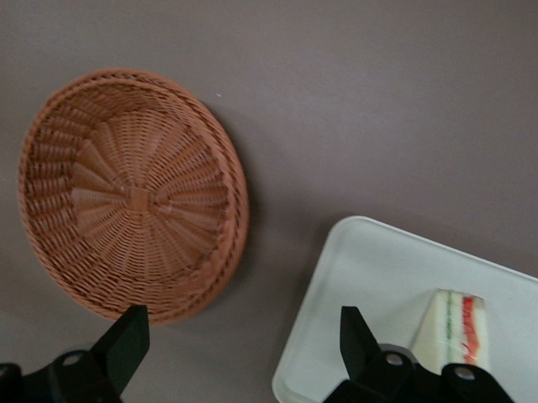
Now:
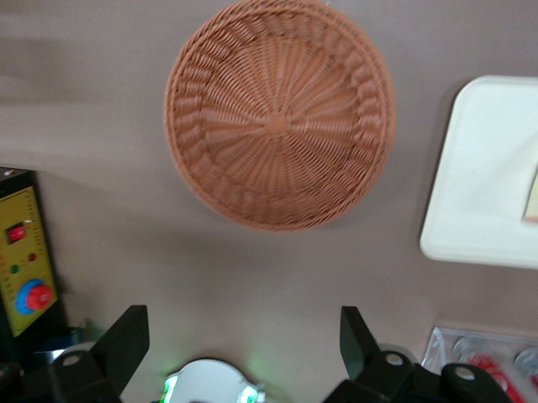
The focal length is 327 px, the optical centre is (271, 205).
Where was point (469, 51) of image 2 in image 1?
[354, 184]
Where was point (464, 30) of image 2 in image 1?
[351, 161]
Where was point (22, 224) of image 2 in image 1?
out of view
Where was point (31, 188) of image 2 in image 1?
out of view
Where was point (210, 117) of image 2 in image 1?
[81, 172]
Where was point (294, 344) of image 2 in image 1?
out of view
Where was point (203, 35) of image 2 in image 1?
[72, 90]
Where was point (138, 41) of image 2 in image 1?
[36, 79]
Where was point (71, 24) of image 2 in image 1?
out of view
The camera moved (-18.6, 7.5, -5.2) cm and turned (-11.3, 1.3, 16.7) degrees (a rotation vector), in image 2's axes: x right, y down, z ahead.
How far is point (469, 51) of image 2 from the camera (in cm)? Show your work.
Match in image 1: (354, 184)
Lens distortion: small
With the camera's turn undone = (354, 184) rotated by (11.3, -1.3, -16.7) degrees = (330, 96)
Shift in x = 330 - 469 = -139 px
Pixels from centre = 330 - 271 = 59 px
Depth = (focal length × move right - pixels from centre × move ahead) / shift = (327 × (-18.6) - 59 × (-5.2)) / (-139) = (-6082.2 - (-306.8)) / (-139) = -5775.4 / (-139) = 41.5 cm
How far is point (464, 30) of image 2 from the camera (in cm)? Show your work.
Match in image 1: (351, 161)
Lens distortion: small
With the camera's turn undone = (351, 161) rotated by (11.3, -1.3, -16.7) degrees = (321, 72)
Shift in x = 321 - 464 = -143 px
Pixels from centre = 321 - 271 = 50 px
Depth = (focal length × move right - pixels from centre × move ahead) / shift = (327 × (-18.6) - 50 × (-5.2)) / (-143) = (-6082.2 - (-260)) / (-143) = -5822.2 / (-143) = 40.7 cm
